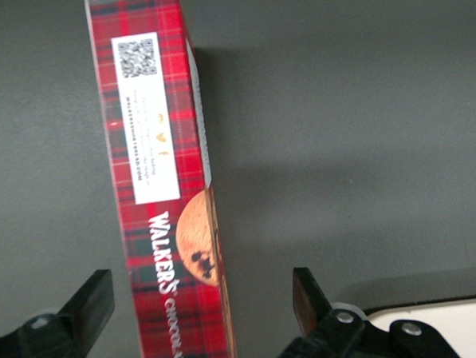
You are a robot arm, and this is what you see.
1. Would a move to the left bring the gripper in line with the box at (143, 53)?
Yes
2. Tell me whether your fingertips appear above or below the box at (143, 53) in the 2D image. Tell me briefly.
The fingertips appear below the box at (143, 53) in the 2D image.
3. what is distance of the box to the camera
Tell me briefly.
0.129 m, roughly.
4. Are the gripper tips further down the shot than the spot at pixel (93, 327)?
No.
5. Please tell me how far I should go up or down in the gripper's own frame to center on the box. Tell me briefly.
A correction of 0.105 m up.
